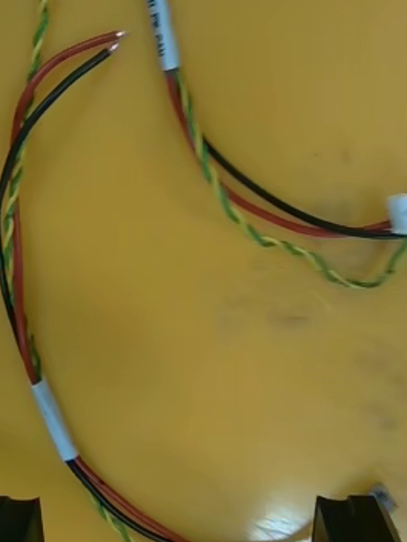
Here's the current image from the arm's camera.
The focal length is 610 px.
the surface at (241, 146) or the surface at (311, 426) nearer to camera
the surface at (241, 146)

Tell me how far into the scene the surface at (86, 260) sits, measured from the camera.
15.0 cm

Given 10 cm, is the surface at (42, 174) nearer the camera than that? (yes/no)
no

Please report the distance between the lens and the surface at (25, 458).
17.0 cm

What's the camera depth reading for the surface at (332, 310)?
15.3 cm

